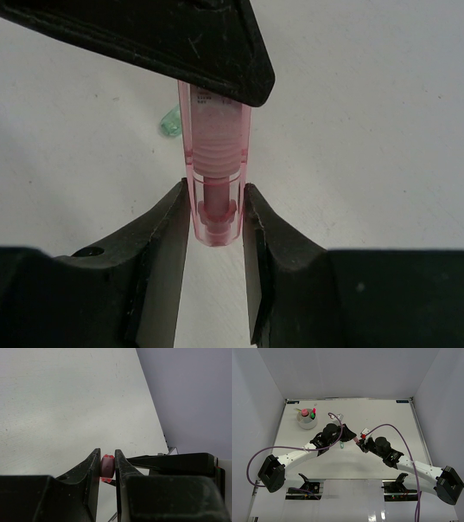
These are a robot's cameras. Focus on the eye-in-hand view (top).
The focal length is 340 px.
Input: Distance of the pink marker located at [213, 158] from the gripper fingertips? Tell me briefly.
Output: It measures 2.6 cm.
